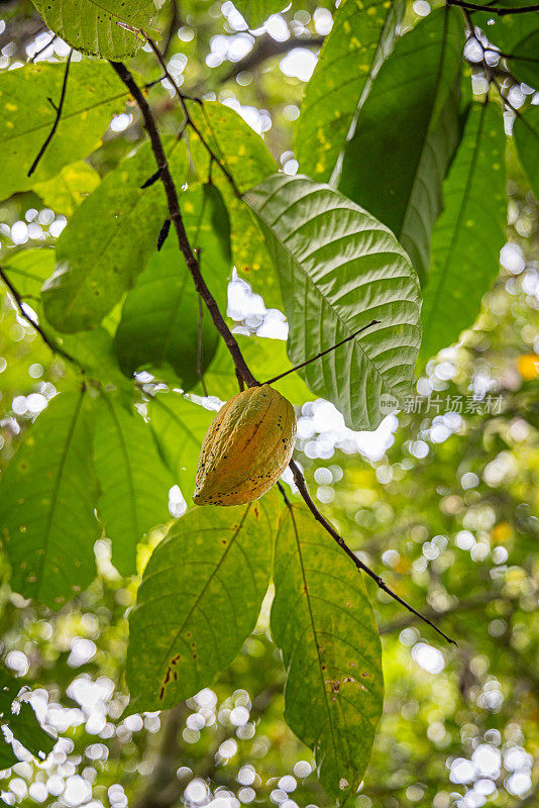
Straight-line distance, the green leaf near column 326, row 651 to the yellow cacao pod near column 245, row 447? 25.8 cm.
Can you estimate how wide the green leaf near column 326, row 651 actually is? 9.6 cm.
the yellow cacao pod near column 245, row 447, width 7.5 cm.
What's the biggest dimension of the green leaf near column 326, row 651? 29.0 cm.
